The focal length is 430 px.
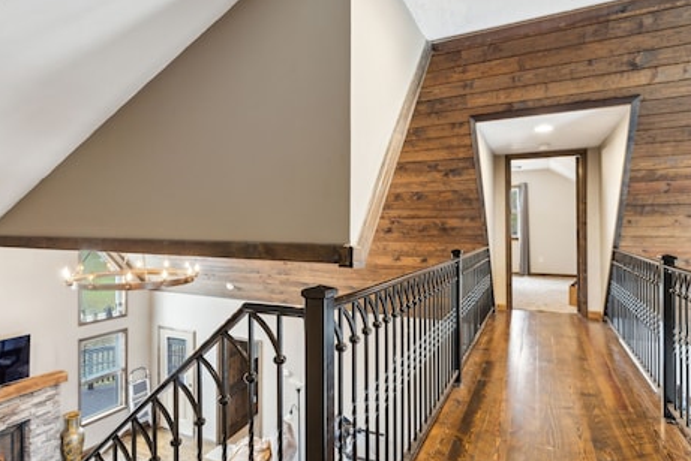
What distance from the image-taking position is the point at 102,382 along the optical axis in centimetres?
709

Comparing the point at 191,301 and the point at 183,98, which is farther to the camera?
the point at 191,301

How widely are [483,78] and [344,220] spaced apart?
2.53m

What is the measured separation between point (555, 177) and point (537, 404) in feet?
26.4

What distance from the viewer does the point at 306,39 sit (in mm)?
1710

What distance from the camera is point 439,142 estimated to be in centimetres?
424

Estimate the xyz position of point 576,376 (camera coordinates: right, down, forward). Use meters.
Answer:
(1.74, 1.10, 3.28)

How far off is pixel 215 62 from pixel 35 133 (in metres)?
1.13

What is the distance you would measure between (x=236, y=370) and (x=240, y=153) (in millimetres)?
6944

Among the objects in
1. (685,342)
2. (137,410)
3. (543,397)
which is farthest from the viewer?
(543,397)

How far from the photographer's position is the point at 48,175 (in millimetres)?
2617

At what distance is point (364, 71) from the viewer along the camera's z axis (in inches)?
68.7

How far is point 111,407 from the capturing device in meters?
7.17

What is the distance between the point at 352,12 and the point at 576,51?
233 centimetres

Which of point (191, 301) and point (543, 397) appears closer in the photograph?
point (543, 397)

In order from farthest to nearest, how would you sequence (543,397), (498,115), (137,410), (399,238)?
(399,238)
(498,115)
(543,397)
(137,410)

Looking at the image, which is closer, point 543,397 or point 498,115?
point 543,397

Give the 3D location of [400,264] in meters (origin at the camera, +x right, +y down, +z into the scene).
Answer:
(0.70, 0.43, 5.50)

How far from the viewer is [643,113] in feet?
11.4

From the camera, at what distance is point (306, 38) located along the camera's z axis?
1710mm

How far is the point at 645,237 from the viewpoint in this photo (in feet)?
14.3

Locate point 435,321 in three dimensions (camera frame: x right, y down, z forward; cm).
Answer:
(54, 55, 259)

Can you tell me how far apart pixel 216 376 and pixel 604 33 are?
335 centimetres
